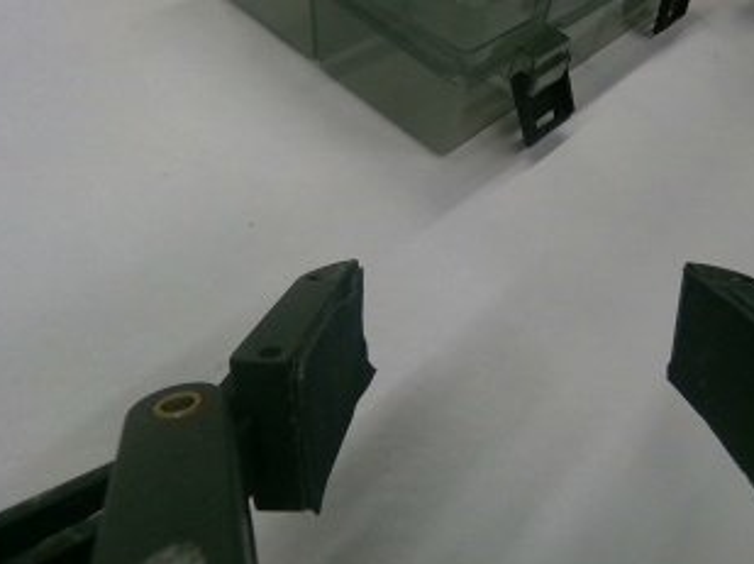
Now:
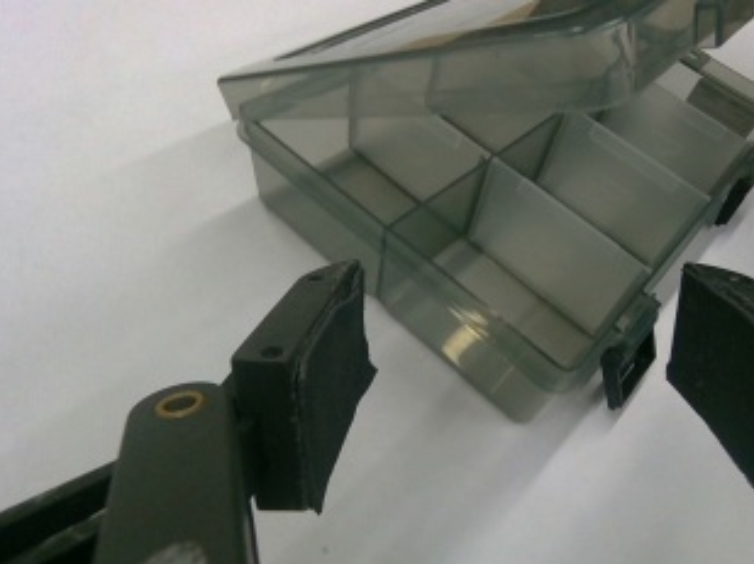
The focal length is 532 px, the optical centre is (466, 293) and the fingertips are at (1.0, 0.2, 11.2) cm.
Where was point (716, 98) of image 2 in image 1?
out of view
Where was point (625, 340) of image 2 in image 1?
[536, 70]
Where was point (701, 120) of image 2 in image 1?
out of view
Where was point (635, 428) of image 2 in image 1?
[555, 171]
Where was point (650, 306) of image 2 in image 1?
[558, 41]
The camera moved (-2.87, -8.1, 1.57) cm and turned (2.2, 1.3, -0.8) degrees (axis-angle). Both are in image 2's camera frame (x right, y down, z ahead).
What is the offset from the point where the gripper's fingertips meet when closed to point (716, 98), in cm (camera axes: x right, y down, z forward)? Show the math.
Same point in image 1: out of view, so can't triangulate
Depth by eye ≈ 25.4 cm
Right of the camera = (x - centre x) · depth / focal length = (716 - 466) · 25.4 / 532 = 11.9 cm
Down from the camera = (y - centre y) · depth / focal length = (98 - 293) · 25.4 / 532 = -9.3 cm
Offset = (right, down, depth) - fingertips = (11.9, -9.3, 25.4) - (1.0, 0.2, 11.2) = (10.9, -9.5, 14.2) cm
Would closing now pinch that exact spot? no
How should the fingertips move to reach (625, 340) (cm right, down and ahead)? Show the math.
Same point in image 1: (536, 70)
Lens distortion: small
Corrected for the turn = (536, 70) rotated by (-2.2, -1.3, 0.8) degrees = (526, 95)
Disparity in y = 95 - 340 = -245 px
Pixels from centre = 95 - 293 = -198 px
Depth = (focal length · move down - pixels from centre · move ahead) / disparity = (532 · (-8.1) - (-198) · 1.57) / (-245) = (-4309.2 - (-310.86)) / (-245) = -3998.34 / (-245) = 16.3 cm
Right of the camera = (x - centre x) · depth / focal length = (625 - 466) · 16.3 / 532 = 4.9 cm
Down from the camera = (y - centre y) · depth / focal length = (340 - 293) · 16.3 / 532 = 1.4 cm
Offset = (right, down, depth) - fingertips = (4.9, 1.4, 16.3) - (1.0, 0.2, 11.2) = (3.9, 1.2, 5.1) cm
Would closing now pinch that exact spot? no
